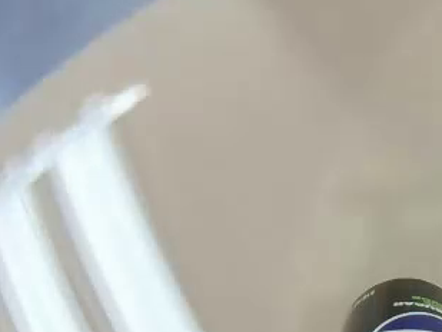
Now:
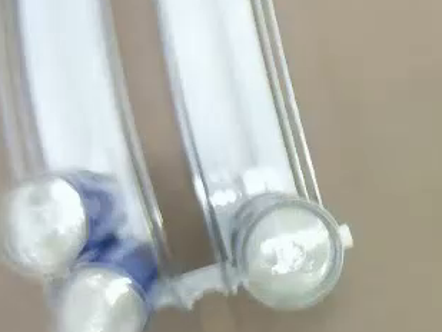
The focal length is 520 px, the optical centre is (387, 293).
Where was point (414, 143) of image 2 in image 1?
[323, 330]
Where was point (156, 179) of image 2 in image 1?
out of view
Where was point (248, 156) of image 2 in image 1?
out of view
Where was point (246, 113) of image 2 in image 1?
out of view
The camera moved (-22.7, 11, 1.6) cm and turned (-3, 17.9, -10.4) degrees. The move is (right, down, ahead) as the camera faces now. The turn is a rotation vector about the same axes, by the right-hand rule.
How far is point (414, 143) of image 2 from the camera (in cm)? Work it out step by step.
Same point in image 1: (323, 330)
Lens distortion: small
Without the rotation = (323, 330) rotated by (3, -17.9, 10.4) degrees = (143, 276)
Disparity in x = 143 - 414 = -271 px
Pixels from centre = 143 - 387 = -244 px
Depth = (focal length * move right - pixels from centre * move ahead) / disparity = (520 * (-22.7) - (-244) * 1.6) / (-271) = (-11804 - (-390.4)) / (-271) = -11413.6 / (-271) = 42.1 cm
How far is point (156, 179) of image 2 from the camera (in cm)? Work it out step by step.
Same point in image 1: out of view, so can't triangulate
Depth by eye ~ 35.5 cm
